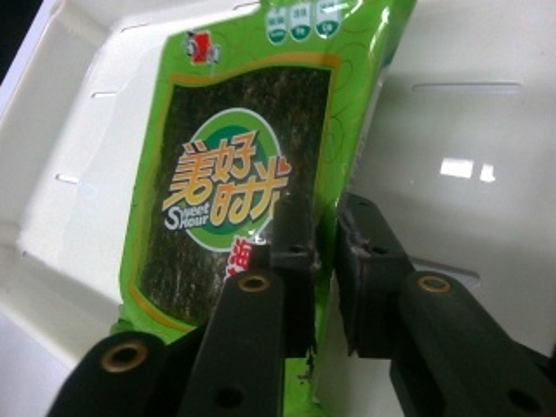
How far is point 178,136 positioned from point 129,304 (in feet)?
0.231

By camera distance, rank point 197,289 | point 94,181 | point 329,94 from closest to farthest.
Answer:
point 329,94, point 197,289, point 94,181

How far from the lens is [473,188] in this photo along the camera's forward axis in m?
0.118

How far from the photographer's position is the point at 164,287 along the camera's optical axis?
13.7 centimetres

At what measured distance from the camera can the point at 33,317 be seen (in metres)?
0.166

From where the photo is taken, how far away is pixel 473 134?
4.85 inches

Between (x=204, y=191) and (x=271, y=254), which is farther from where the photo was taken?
(x=204, y=191)

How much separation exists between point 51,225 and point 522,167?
0.857 ft

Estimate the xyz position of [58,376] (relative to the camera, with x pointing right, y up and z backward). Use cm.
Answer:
(-11.5, -8.8, -19.9)

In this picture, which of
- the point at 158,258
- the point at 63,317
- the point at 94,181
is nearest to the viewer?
the point at 158,258

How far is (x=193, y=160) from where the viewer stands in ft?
0.457

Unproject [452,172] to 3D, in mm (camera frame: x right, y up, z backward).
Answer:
(57, 12, -123)

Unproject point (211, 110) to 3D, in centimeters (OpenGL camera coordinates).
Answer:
(-2.4, 3.5, -13.6)

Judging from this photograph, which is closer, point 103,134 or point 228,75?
point 228,75

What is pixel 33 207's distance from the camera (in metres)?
0.264

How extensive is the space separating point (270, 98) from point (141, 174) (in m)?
0.079

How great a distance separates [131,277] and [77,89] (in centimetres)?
18.7

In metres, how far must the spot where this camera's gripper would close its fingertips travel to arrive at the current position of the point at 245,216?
0.021

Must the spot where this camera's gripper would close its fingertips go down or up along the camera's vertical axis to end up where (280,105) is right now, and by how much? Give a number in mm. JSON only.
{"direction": "up", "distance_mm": 37}

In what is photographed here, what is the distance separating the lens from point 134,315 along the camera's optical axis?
0.147 m

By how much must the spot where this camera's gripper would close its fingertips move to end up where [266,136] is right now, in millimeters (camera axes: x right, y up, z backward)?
(-14, 28, -1)

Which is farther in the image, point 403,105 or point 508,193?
point 403,105

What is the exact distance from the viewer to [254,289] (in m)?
0.070

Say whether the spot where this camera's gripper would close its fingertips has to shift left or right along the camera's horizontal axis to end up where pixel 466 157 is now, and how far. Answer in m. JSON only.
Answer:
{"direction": "right", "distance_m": 0.051}

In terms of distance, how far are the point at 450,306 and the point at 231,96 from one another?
0.317 ft

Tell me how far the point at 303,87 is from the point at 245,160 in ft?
0.094

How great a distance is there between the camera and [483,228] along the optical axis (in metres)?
0.113
